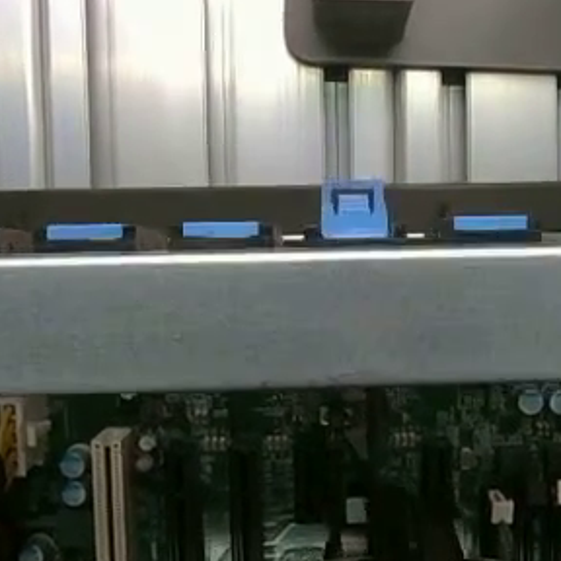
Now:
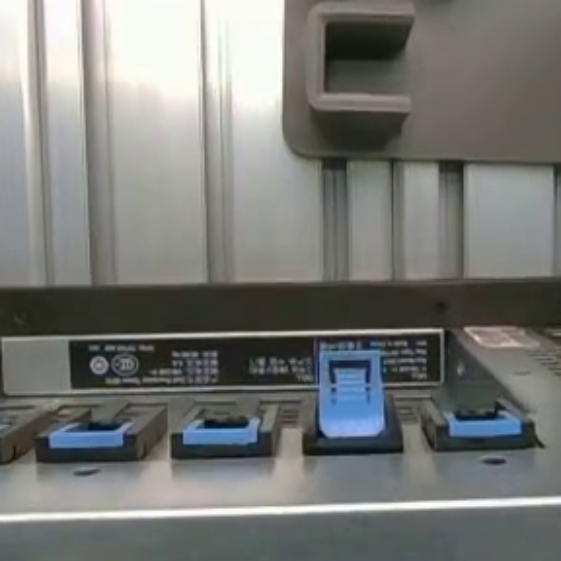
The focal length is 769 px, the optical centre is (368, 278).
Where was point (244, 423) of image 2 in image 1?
[244, 221]
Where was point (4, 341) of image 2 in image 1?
hidden
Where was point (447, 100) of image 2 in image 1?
[449, 5]
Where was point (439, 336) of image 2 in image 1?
hidden
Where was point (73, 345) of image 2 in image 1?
hidden
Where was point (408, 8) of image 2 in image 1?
out of view
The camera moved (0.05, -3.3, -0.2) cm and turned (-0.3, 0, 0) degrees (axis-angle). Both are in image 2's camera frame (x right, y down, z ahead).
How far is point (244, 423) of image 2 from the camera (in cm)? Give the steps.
Same point in image 1: (244, 221)
Lens distortion: small
Without the rotation = (244, 221) rotated by (0.3, 0, 0) degrees = (244, 217)
Shift in y = 217 - 423 = -206 px
Pixels from centre = 217 - 278 = -61 px
Depth = (focal length * move down - pixels from centre * move ahead) / shift = (769 * (-3.3) - (-61) * (-0.2)) / (-206) = (-2537.7 - 12.2) / (-206) = -2549.9 / (-206) = 12.4 cm
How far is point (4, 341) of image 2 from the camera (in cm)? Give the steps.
Same point in image 1: hidden, so can't triangulate
Depth by eye ~ 25.0 cm
